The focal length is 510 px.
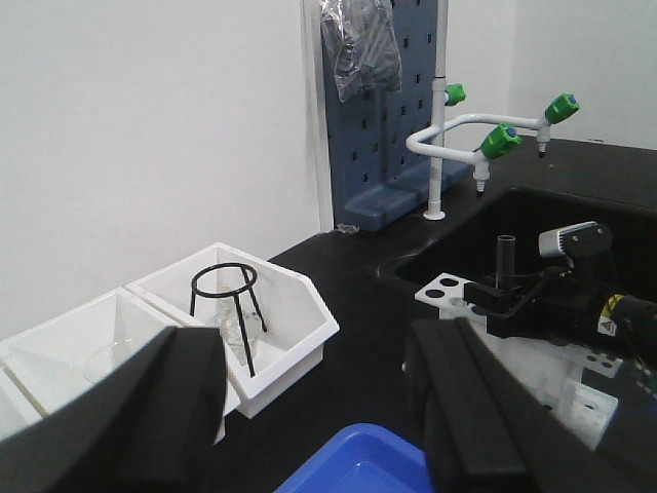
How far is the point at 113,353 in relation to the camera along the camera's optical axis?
0.649 meters

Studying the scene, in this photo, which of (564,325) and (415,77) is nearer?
(564,325)

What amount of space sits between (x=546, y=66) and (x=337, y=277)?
1.023 meters

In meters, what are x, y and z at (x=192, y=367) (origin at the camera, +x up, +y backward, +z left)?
(-0.031, -0.111, 0.028)

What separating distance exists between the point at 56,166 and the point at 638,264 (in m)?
1.070

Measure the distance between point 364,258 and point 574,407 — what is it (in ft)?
1.443

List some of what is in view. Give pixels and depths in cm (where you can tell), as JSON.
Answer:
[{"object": "blue pegboard", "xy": [385, 123], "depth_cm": 107.5}, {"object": "rack", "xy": [443, 291], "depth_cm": 63.4}, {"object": "sunken sink", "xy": [534, 231]}, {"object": "blue tray", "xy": [359, 467], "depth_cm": 51.9}]

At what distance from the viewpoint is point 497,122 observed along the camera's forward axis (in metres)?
1.012

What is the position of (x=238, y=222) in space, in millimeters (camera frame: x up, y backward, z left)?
(5, -869, 145)

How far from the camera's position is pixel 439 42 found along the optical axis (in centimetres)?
91.8

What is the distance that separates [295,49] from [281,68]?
0.044 m

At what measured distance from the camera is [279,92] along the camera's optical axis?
2.856 feet

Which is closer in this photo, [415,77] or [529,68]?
[415,77]

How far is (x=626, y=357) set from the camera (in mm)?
444

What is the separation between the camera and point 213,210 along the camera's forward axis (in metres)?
0.822

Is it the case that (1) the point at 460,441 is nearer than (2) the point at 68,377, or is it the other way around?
(1) the point at 460,441

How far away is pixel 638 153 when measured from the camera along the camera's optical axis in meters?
1.346

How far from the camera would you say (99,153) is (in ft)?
2.175
